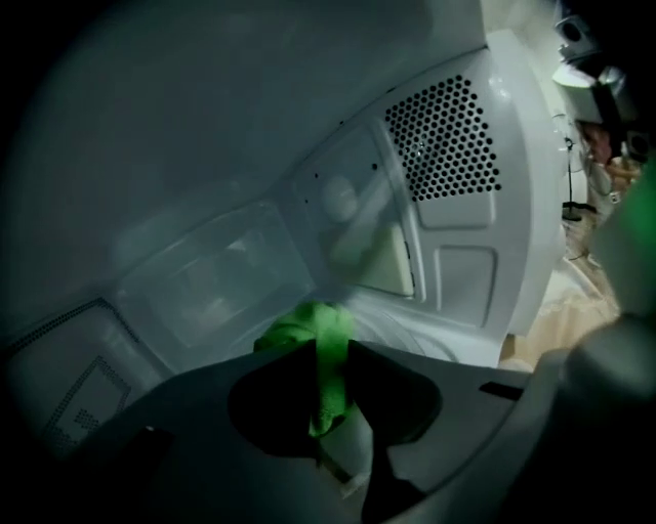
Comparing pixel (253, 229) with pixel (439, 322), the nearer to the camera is pixel (439, 322).
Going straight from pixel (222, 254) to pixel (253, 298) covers 8.2 cm.
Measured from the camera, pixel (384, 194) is 10.2 cm away.
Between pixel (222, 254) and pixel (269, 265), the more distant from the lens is pixel (269, 265).
